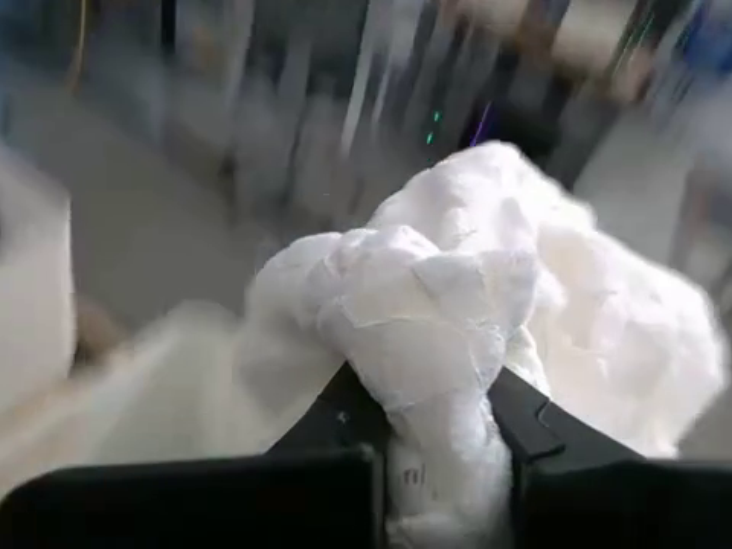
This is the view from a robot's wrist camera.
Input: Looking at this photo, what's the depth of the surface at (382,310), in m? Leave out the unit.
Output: 0.08
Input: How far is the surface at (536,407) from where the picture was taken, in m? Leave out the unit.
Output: 0.07
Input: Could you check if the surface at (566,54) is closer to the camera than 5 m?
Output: Yes
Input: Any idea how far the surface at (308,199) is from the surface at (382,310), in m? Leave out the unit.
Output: 2.26
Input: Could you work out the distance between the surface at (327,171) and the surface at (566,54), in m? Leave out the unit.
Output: 1.28
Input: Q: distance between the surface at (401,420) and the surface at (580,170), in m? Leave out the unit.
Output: 2.87
